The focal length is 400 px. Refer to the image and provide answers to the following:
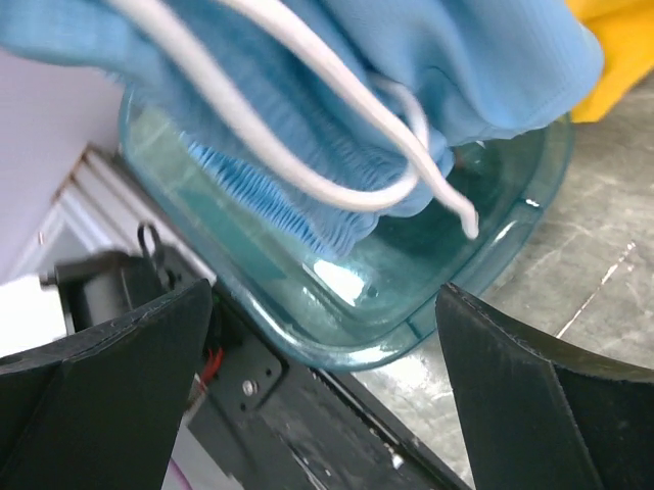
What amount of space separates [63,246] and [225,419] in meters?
0.317

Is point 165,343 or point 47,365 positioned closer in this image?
point 47,365

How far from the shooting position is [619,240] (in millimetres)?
282

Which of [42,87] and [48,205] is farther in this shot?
[48,205]

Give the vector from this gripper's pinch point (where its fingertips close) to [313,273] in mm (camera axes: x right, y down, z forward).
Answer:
(-14, 9, 217)

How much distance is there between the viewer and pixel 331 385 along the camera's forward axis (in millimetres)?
341

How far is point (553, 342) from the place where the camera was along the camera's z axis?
0.294 ft

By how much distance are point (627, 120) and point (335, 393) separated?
0.310 m

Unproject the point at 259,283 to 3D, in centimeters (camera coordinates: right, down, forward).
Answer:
(-6.1, 3.3, 32.4)

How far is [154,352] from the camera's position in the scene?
0.105 metres

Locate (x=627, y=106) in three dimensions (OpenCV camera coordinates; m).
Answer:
(0.218, -0.101, 0.295)

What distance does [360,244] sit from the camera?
355 mm

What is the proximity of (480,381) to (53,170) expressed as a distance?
0.576 m

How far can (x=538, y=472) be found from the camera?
76mm

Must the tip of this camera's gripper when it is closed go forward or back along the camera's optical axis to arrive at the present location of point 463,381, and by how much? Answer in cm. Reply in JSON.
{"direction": "back", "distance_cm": 3.2}

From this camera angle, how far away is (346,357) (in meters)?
0.252

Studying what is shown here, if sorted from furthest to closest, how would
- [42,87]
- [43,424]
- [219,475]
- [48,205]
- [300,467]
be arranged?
[48,205] → [42,87] → [219,475] → [300,467] → [43,424]

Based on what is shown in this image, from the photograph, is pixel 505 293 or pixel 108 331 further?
pixel 505 293

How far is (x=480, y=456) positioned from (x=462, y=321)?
0.118 feet

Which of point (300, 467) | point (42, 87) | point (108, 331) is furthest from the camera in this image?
point (42, 87)

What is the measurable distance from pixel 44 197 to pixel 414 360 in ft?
1.654

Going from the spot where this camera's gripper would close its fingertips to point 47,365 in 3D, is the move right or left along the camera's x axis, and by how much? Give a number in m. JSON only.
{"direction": "left", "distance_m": 0.046}

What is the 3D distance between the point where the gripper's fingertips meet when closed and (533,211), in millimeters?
149

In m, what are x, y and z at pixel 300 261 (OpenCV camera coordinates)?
(-0.031, 0.018, 0.373)

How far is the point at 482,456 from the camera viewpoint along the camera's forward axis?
0.335 ft

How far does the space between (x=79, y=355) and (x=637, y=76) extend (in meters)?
0.354

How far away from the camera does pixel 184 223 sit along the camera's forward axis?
32.4cm
